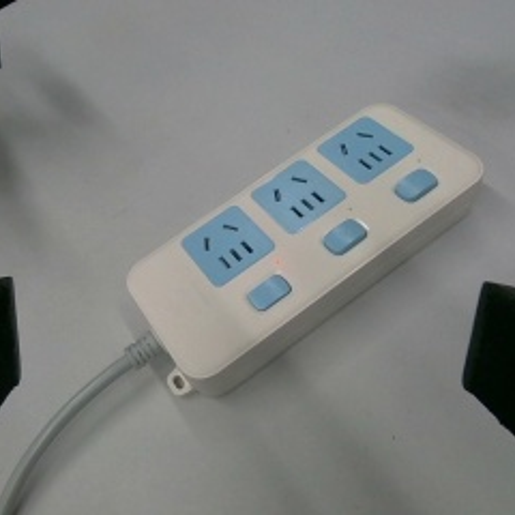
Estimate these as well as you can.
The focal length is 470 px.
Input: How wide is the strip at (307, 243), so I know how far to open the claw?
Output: The strip at (307, 243): about 7.2 centimeters.
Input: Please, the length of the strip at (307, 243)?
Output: About 16.4 centimeters, I think.
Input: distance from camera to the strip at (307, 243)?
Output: Close to 20.9 centimeters.
